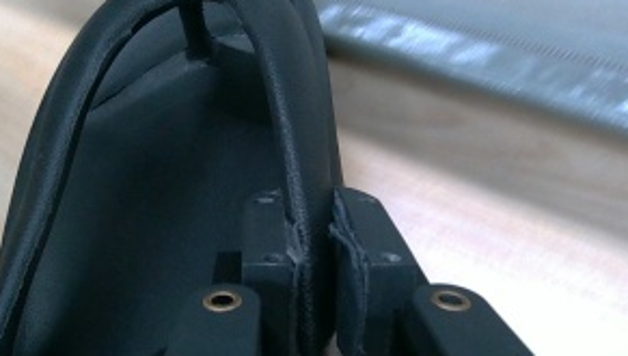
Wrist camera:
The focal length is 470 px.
Figure out whether the surface at 272,320 or the surface at 445,26 is nearer the camera.

The surface at 272,320, it seems.

How far does the surface at 544,63 lie from the point of view of this shot? Use centimetres.

19.7 centimeters or so.

At what distance from the camera does the surface at 385,102 appear? Use centimetres.

Roughly 20.9 centimeters.

Give me the range from the camera to the surface at 137,178. Use centimetres.

Looks like 17.1 centimeters.

Between the surface at 445,26 and the surface at 544,63, how far is it? Use centimetres.

Straight line: 4.4 centimeters.

How far into the scene is the surface at 294,344, counting from the camera? Use centimetres.

Depth: 7.8 centimeters.

what is distance of the surface at 495,70 to the camera
Use centimetres.

Looks like 20.0 centimeters.

I want to know how far the surface at 137,178 is from the surface at 272,320. Use centimetres.

About 11.5 centimeters, straight-line.

